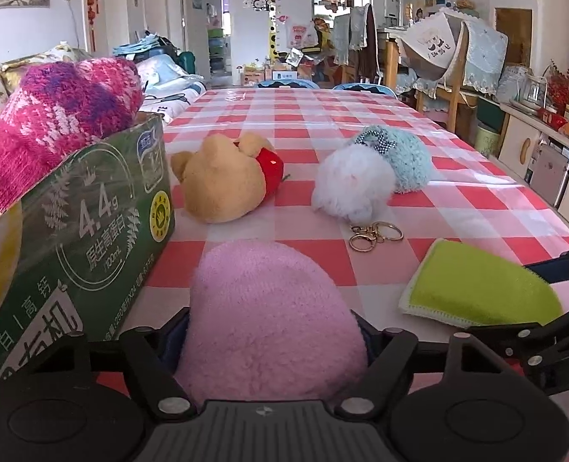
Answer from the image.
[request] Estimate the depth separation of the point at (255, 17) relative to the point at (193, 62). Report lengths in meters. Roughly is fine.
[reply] about 1.61 m
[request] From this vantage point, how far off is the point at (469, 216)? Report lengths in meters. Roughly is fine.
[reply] about 0.27 m
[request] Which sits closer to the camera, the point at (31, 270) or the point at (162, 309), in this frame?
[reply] the point at (31, 270)
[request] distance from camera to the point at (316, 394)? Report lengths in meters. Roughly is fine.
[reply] about 0.08 m
